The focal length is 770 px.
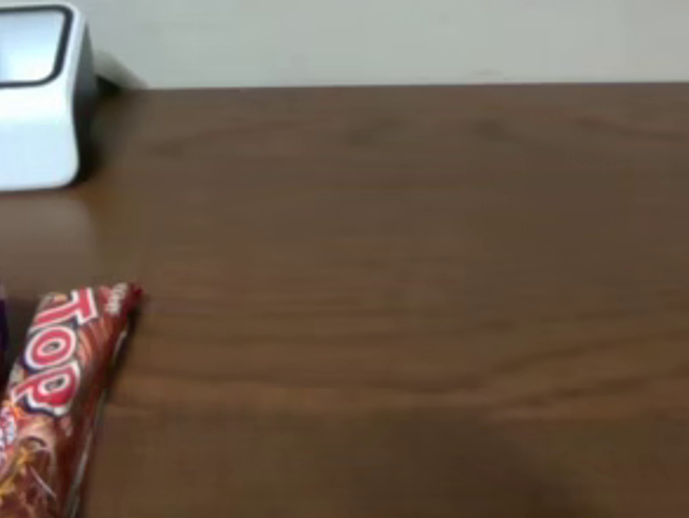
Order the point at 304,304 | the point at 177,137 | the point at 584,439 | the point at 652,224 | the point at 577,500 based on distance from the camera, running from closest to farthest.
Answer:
the point at 577,500
the point at 584,439
the point at 304,304
the point at 652,224
the point at 177,137

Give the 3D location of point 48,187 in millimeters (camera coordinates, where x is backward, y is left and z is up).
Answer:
(-468, 186, 45)

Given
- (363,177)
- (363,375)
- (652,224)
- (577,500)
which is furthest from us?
(363,177)

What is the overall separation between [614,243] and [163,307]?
0.792 ft

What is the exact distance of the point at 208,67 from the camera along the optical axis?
0.585 metres

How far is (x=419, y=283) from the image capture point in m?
0.392

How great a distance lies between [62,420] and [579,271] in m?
0.258

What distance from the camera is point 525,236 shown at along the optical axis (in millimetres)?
424

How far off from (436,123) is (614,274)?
19.0 centimetres

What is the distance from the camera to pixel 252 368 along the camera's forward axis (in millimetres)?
344

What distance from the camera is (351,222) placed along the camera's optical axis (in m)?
0.440

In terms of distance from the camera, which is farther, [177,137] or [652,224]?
[177,137]

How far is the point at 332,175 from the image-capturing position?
48.3 centimetres

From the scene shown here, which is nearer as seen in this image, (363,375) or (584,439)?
(584,439)

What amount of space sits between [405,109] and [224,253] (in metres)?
0.210

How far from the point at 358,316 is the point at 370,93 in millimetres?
263

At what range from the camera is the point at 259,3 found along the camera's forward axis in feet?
1.816

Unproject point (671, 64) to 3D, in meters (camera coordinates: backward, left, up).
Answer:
(-0.576, -0.246, 0.147)

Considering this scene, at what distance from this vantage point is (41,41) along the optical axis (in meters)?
0.475

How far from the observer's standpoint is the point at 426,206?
0.453 metres

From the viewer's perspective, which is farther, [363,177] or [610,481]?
[363,177]

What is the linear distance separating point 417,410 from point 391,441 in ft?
0.067

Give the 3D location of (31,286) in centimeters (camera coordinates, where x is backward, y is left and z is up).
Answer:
(-39.4, 16.4, -1.4)
